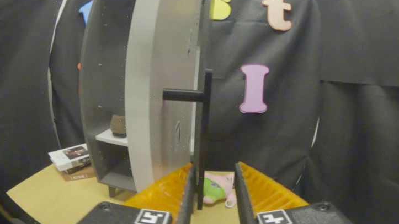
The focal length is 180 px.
The camera is separated from the brown shoe located at (x=119, y=125) by 565 mm.
The distance between the lens and the shoe cabinet located at (x=102, y=77) is 575 mm.
The estimated depth of the spot at (x=107, y=136) from the camera is 579 mm.
Of the spot at (x=321, y=55) and the orange basket located at (x=268, y=189), the more remote from the camera is the spot at (x=321, y=55).
Seen from the camera, the spot at (x=265, y=56) lies at a depth of 929 mm.
The real-world distance between the shoe cabinet located at (x=102, y=77) and the orange basket located at (x=268, y=189) is approximately 645 mm.
